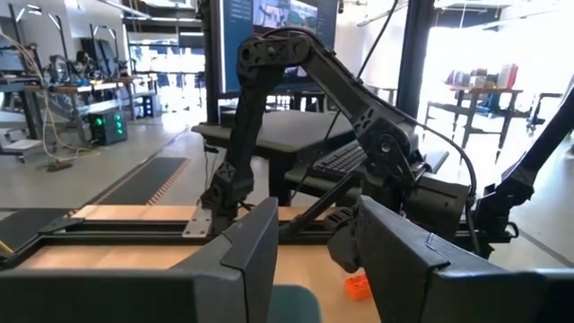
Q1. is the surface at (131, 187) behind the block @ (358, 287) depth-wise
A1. Yes

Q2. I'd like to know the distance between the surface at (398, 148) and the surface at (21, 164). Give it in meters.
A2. Around 4.510 meters

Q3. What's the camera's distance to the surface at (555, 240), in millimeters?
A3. Around 2373 millimeters

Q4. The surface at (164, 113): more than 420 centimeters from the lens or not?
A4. Yes

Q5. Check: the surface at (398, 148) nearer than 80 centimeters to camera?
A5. Yes

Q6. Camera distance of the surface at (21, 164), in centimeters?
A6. Around 341.6 centimeters

